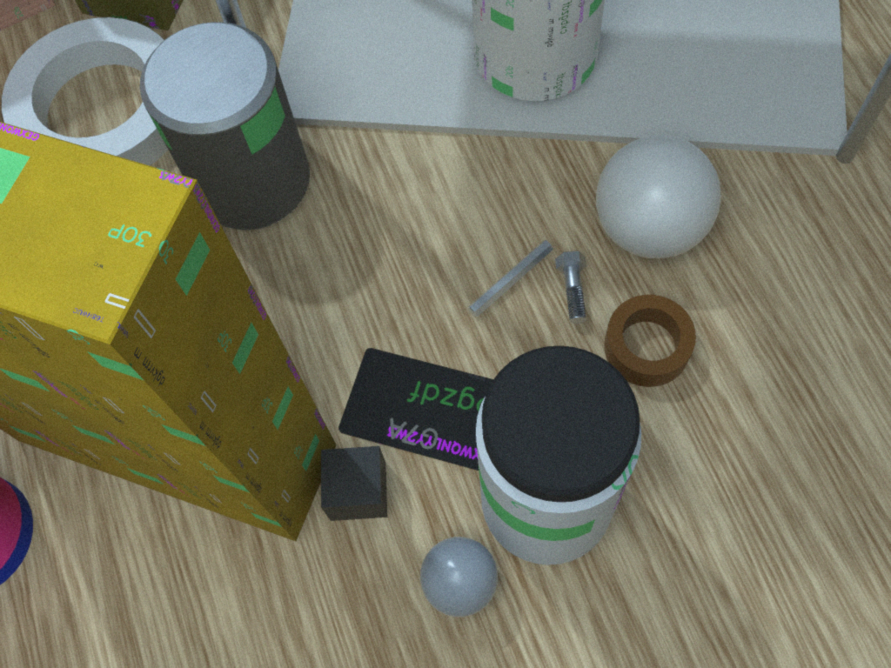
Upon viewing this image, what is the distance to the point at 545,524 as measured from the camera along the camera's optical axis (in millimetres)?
432

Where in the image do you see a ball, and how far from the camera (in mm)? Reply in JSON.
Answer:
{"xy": [458, 577], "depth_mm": 486}

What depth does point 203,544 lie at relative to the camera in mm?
539

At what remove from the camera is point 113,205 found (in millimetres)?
300

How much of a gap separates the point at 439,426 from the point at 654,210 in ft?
0.552

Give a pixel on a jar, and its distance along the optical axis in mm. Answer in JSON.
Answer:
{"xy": [555, 451], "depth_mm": 401}

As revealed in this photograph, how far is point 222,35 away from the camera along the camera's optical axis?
53.8 cm

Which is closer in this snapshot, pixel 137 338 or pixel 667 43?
pixel 137 338

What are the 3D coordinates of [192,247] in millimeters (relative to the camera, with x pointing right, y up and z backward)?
(-80, 27, -314)

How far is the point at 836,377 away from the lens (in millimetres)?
558

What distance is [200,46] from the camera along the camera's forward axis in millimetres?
536

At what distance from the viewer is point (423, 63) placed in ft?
2.136

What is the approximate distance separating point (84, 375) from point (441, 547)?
0.224 meters

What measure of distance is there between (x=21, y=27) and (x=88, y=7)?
5.2 cm

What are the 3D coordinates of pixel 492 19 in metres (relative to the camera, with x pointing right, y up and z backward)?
(0.028, 0.183, -0.575)

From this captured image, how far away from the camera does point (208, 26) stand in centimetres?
54.1

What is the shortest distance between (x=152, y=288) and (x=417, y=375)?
0.285 metres

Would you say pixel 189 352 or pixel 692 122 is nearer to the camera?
pixel 189 352

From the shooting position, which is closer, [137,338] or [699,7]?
[137,338]
